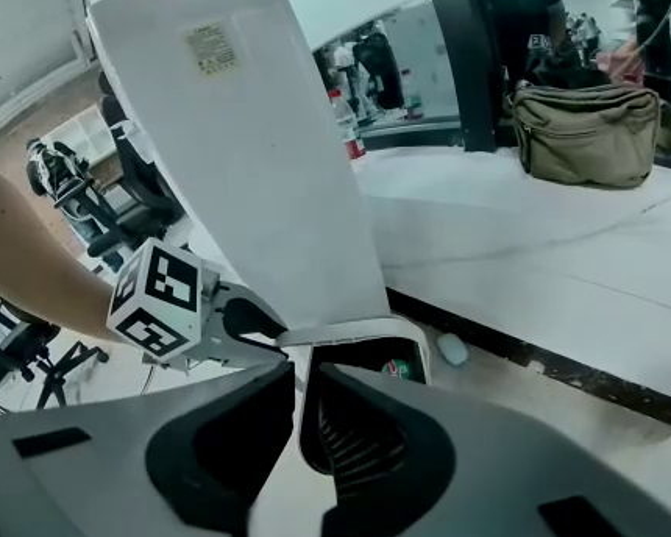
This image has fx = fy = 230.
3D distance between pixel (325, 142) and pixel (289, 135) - 7.0 cm
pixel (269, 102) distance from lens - 27.5 cm
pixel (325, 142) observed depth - 35.9 cm
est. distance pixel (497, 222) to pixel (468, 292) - 18.2 cm
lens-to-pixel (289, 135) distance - 31.3 cm
